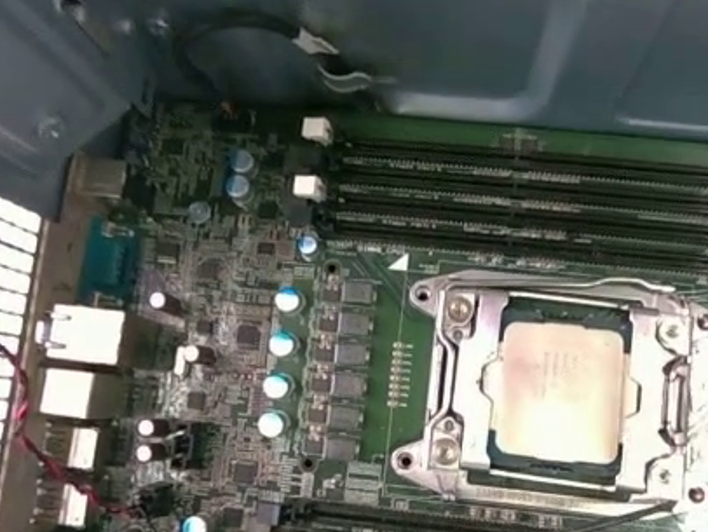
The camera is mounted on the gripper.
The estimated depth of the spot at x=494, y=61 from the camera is 21.2 centimeters.
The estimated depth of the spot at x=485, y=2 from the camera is 18.2 centimeters.
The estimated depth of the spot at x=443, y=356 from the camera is 22.9 centimeters.
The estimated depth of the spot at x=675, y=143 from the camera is 23.7 centimeters.
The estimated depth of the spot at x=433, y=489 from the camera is 22.3 centimeters.
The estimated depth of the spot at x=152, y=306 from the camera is 23.5 centimeters.
